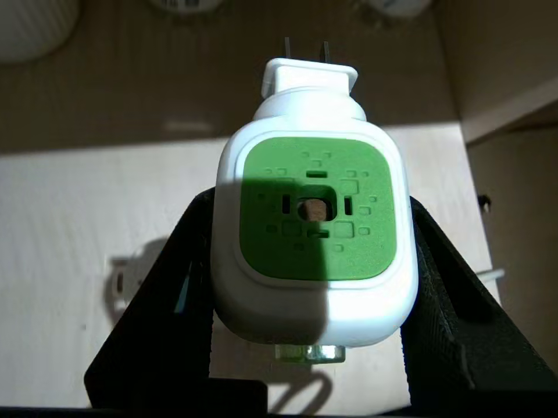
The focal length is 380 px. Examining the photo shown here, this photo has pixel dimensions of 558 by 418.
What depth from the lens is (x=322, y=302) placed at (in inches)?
3.05

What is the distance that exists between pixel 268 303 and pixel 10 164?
227 millimetres

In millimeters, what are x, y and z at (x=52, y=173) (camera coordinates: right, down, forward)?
(-141, -22, 232)

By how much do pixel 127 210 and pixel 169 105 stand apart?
77 millimetres

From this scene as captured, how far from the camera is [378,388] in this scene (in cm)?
25.5

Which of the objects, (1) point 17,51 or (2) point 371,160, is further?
(1) point 17,51

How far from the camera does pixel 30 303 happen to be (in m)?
0.217

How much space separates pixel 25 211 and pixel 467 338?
0.245 meters

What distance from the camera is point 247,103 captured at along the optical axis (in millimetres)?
269

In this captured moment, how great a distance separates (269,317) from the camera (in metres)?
0.077

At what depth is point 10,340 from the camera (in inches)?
8.32

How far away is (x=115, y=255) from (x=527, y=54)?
11.41 inches

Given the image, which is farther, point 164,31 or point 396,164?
point 164,31

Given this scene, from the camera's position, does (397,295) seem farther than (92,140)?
No

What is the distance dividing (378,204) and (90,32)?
0.839 ft

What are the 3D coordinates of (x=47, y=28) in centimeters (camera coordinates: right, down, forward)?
(-14.2, -11.0, 22.8)

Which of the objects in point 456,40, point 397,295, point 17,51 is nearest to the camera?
point 397,295

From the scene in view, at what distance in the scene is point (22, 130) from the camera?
0.233 meters

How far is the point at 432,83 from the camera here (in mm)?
309

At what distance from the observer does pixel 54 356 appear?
0.707ft

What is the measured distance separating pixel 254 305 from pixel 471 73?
288 mm

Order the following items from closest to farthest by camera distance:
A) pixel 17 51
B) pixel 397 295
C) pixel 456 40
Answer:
pixel 397 295, pixel 17 51, pixel 456 40

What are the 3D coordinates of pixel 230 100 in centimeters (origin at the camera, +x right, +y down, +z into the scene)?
(-3.5, -7.7, 26.8)
